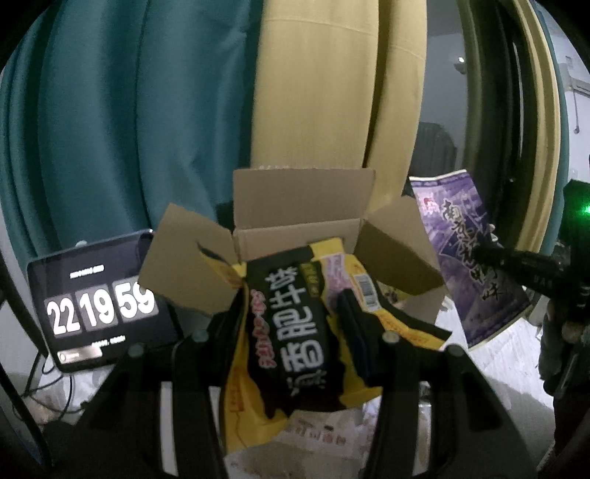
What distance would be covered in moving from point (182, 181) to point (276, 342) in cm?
27.9

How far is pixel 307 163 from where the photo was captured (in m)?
0.352

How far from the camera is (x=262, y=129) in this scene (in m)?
0.307

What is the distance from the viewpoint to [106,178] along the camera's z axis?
241mm

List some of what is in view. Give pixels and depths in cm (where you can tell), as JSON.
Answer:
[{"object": "dark tablet", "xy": [100, 298]}, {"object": "open cardboard box", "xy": [295, 210], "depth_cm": 39.5}, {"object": "yellow-and-black snack bag", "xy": [291, 332], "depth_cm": 9.3}]

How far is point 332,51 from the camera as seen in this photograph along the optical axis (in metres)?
0.251

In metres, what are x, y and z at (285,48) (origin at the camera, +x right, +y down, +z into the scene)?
(-0.011, -0.274, 0.241)

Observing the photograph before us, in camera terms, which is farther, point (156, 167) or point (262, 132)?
point (262, 132)

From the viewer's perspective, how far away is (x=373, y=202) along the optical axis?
1.456 feet

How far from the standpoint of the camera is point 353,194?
0.412m

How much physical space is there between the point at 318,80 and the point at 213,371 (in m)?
0.360

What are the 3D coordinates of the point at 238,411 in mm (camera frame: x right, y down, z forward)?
(-22, 69, 68)

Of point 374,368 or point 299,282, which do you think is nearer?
point 374,368

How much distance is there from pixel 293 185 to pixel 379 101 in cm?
21.9

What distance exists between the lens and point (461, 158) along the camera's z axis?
2.961 feet

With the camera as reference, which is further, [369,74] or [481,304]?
[369,74]

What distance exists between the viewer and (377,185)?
0.418m

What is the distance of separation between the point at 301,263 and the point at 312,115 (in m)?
0.274
